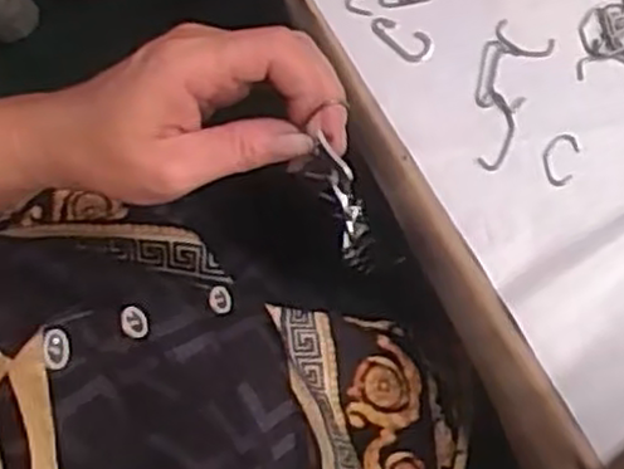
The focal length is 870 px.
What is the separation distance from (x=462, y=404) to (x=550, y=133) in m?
0.195

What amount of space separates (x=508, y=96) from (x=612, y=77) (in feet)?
0.195

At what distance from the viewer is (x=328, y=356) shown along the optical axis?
512 mm

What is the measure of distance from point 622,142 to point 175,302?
24.7 centimetres

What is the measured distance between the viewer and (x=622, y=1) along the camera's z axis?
1.539ft

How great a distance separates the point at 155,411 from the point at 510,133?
0.244 m

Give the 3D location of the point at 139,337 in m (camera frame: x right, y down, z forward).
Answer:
(-0.067, 0.040, 0.368)

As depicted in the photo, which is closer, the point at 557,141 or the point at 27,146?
the point at 27,146

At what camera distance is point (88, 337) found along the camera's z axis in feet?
1.051

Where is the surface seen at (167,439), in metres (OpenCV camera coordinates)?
(-0.047, 0.068, 0.312)

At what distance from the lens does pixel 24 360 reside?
0.920 ft

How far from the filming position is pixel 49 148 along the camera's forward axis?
1.215 feet

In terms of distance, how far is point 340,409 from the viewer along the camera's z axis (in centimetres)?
50.7

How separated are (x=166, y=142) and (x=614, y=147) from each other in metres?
0.243

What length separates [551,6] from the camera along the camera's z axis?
0.473 metres

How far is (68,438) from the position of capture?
28.3 centimetres

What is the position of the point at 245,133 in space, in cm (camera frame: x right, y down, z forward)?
(-2.6, -4.1, 35.8)

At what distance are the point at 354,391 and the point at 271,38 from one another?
0.796ft

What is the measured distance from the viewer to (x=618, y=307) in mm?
436
